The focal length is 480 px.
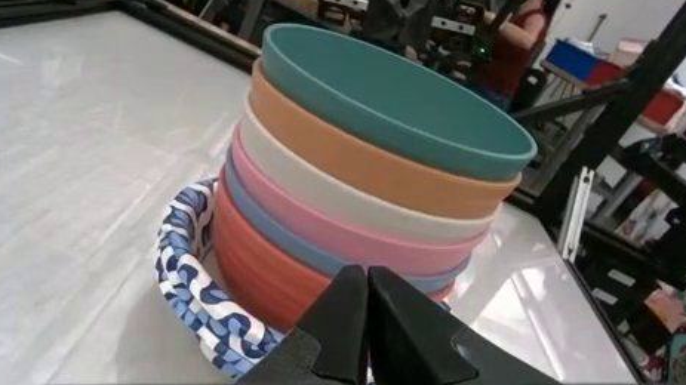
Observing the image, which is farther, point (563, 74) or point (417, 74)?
point (563, 74)

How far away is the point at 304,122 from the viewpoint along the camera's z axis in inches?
8.20

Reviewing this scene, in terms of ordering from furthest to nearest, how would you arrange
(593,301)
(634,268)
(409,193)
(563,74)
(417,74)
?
(563,74)
(634,268)
(593,301)
(417,74)
(409,193)

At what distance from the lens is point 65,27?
573 mm

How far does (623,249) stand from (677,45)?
1.261 feet

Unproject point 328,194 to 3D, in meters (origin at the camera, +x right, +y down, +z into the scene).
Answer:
(-0.007, 0.001, 0.213)

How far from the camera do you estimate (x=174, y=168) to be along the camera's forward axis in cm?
42.0

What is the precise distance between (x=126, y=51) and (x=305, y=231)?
0.50m

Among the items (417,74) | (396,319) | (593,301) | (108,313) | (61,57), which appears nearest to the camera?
(396,319)

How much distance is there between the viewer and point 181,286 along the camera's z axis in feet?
0.72

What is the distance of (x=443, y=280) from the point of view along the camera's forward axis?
0.788 feet

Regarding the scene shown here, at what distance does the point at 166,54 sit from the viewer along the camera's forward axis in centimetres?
67.2

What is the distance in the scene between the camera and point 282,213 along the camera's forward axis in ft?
0.74

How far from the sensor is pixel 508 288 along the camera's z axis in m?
0.54

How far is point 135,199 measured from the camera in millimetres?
356

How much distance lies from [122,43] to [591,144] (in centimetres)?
71.4

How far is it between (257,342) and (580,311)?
50.3cm

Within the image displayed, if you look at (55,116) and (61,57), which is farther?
(61,57)

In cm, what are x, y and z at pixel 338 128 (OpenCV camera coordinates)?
(-0.2, -2.7, 20.5)

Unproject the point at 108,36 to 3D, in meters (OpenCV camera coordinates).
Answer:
(-0.306, -0.204, 0.614)

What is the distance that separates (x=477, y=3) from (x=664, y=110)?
2799mm

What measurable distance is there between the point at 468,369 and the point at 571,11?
14.196 feet

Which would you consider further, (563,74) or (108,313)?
(563,74)
